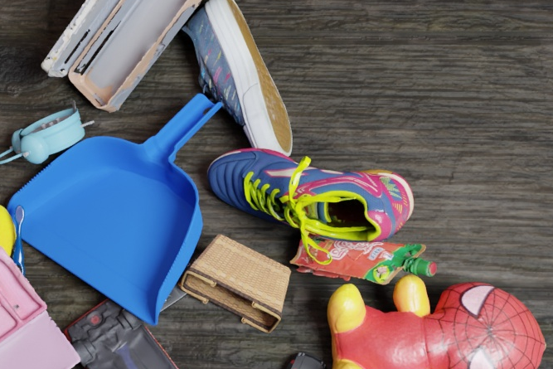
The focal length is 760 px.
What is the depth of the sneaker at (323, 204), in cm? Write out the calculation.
Opposite edges: (207, 176), (412, 212)
Real size across the line of sight ~ 22.1 cm
Size in pixels = sqrt((412 - 207)**2 + (212 - 176)**2) = 208 px
Depth = focal length * real size / size in pixels = 760 * 22.1 / 208 = 80.8 cm
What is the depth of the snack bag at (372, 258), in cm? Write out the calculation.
Opposite edges: (291, 258), (436, 267)
Real size across the line of sight ~ 15.4 cm
Size in pixels = sqrt((436 - 291)**2 + (267 - 258)**2) = 145 px
Depth = focal length * real size / size in pixels = 760 * 15.4 / 145 = 80.7 cm
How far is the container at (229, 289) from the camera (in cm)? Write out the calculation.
Opposite edges: (186, 269), (281, 316)
Real size across the line of sight ~ 11.6 cm
Size in pixels = sqrt((281 - 186)**2 + (316 - 269)**2) = 106 px
Depth = focal length * real size / size in pixels = 760 * 11.6 / 106 = 83.2 cm
